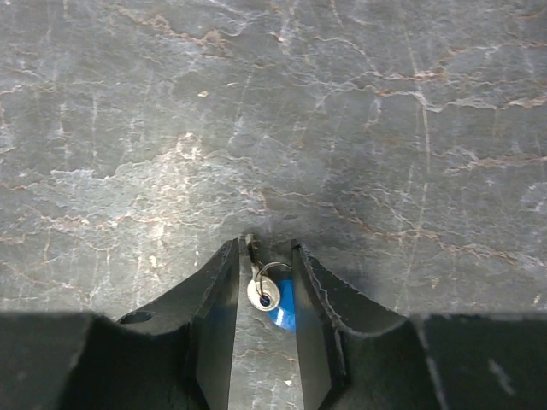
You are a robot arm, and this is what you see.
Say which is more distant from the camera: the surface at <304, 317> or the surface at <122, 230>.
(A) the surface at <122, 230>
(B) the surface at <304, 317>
(A)
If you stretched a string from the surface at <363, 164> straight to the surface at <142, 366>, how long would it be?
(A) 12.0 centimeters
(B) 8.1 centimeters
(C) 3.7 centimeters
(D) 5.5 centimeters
(A)
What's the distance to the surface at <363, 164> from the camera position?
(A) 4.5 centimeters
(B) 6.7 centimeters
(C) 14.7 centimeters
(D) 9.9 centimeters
(C)
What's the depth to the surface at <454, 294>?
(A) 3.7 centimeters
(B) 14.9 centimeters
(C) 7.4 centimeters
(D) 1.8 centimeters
(B)
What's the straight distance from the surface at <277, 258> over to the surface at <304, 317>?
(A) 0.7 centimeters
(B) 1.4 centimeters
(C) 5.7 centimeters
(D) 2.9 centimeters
(C)
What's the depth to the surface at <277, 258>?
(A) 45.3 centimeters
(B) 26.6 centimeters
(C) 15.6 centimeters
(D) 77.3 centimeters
(C)
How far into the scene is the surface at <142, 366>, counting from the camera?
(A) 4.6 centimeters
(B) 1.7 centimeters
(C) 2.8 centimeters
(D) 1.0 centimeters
(A)
